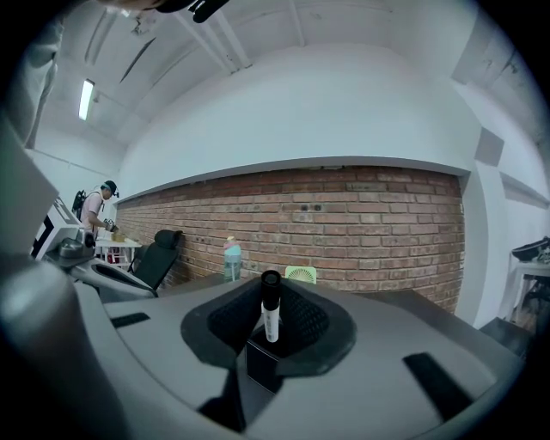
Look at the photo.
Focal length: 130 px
(1) What is the depth value of the black cap at (x=270, y=303), in inches? Tell me briefly.
Solution: Around 4.0 inches.
(2) The point at (x=204, y=167) is how far from the camera, in inches? Tell me briefly.
Solution: The depth is 32.3 inches.
(3) Which one's nearer, the point at (x=222, y=185) or the point at (x=314, y=232)? Tell me briefly.
Solution: Should be the point at (x=314, y=232).
(4) ok so the point at (x=196, y=225) and the point at (x=259, y=216), which one is further away from the camera in this shot
Tell me briefly.
Solution: The farther one is the point at (x=196, y=225).
(5) Is the camera more than 40 inches away from the point at (x=284, y=259)? Answer yes or no.
Solution: no
(6) the depth at the point at (x=228, y=268), in inches? Tell me briefly.
Solution: Looks like 22.2 inches.
